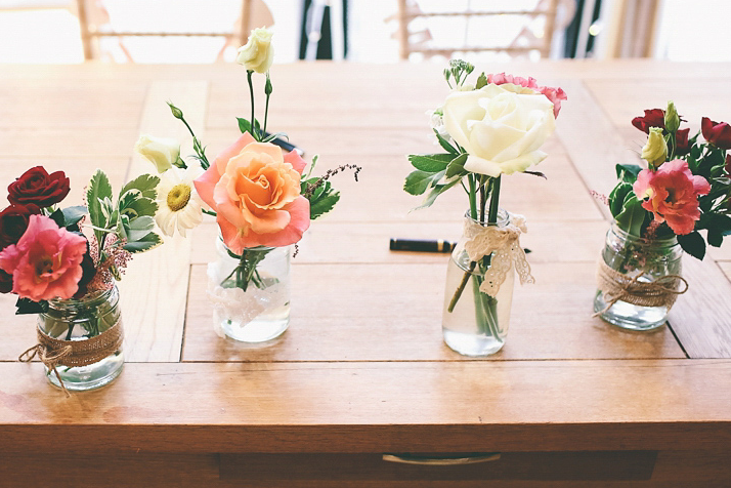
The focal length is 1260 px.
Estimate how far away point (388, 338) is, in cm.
119.2
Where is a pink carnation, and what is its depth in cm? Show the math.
Position in the image: (44, 260)
Edge pixels: (13, 283), (80, 236)
Apparent span = sqrt((80 - 13)^2 + (283 - 236)^2) = 82 px
Physical span: about 6.3 cm
Depth = focal length * physical span / apparent span = 1260 * 6.3 / 82 = 96.8 cm
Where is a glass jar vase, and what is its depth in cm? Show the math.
Position in the image: (475, 302)
Edge pixels: (473, 356), (480, 220)
Apparent span = sqrt((480 - 473)^2 + (356 - 220)^2) = 136 px
Physical span: about 12.2 cm
Depth = focal length * physical span / apparent span = 1260 * 12.2 / 136 = 113.0 cm
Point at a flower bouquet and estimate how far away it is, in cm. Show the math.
Position in the image: (253, 210)
Edge pixels: (253, 342), (256, 29)
Apparent span = sqrt((256 - 253)^2 + (342 - 29)^2) = 313 px
Physical span: about 25.4 cm
Depth = focal length * physical span / apparent span = 1260 * 25.4 / 313 = 102.2 cm
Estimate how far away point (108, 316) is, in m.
1.091
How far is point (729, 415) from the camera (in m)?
1.100
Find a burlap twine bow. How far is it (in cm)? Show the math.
Position in the image: (73, 351)
Edge pixels: (20, 361), (121, 340)
Apparent span = sqrt((121 - 20)^2 + (361 - 340)^2) = 103 px
Physical span: about 8.8 cm
Depth = focal length * physical span / apparent span = 1260 * 8.8 / 103 = 107.7 cm
